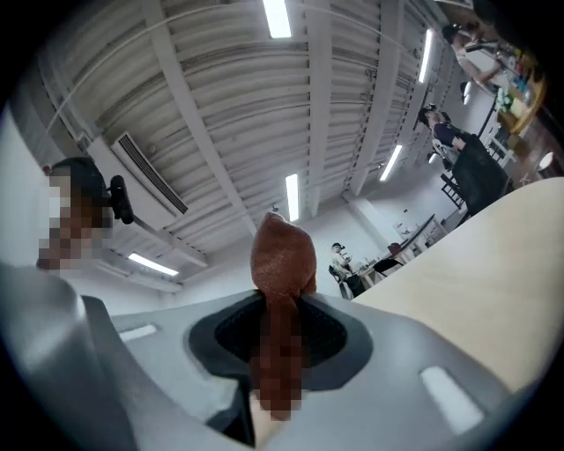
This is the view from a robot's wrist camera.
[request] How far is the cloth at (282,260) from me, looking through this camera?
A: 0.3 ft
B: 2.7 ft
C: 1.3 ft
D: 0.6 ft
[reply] A
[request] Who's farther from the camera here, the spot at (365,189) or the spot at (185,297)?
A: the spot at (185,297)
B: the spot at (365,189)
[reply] B
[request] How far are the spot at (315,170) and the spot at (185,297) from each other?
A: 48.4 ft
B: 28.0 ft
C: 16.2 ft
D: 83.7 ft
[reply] C
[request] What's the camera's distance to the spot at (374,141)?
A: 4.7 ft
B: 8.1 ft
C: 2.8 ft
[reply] B
